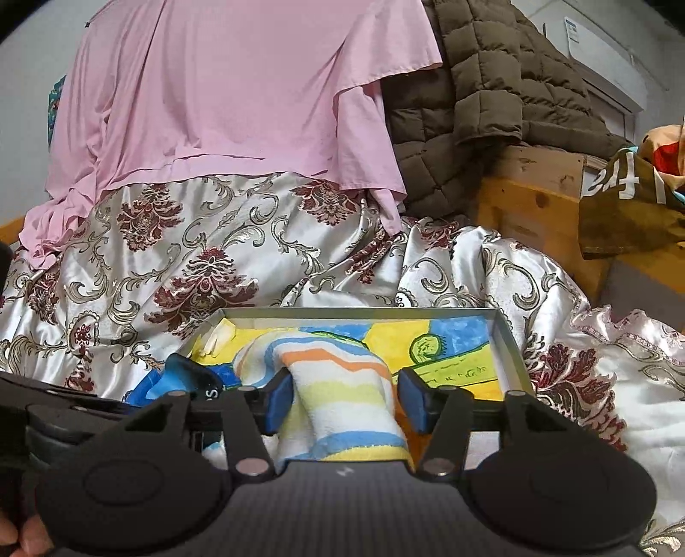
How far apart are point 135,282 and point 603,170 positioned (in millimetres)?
712

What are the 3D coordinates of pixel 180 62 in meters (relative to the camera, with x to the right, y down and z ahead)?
(-0.485, -0.688, 0.641)

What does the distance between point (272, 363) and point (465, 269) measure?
0.349 m

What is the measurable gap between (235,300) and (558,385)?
1.355ft

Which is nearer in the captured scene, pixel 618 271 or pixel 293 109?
pixel 618 271

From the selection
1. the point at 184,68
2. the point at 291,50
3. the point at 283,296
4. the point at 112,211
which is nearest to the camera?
the point at 283,296

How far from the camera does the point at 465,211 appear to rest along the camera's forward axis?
60.0 centimetres

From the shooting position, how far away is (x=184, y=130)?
720 mm

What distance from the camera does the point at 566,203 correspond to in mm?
360

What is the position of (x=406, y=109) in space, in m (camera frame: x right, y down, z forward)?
(0.132, -0.414, 0.601)

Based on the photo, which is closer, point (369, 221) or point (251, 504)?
point (251, 504)

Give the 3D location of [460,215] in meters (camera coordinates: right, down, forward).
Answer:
(0.233, -0.168, 0.605)

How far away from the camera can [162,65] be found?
651mm

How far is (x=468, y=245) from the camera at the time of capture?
17.63 inches

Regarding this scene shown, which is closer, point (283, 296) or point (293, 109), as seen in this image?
point (283, 296)

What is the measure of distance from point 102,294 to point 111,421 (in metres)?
0.412

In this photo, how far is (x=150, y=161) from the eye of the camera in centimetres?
75.4

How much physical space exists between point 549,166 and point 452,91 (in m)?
0.261

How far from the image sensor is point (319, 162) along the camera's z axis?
79.3cm

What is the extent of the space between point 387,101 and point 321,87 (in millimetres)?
305

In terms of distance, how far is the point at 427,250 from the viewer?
1.652 feet

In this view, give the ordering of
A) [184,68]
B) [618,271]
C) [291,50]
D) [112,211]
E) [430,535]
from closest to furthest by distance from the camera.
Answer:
[430,535], [618,271], [112,211], [184,68], [291,50]

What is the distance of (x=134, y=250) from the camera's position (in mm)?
463
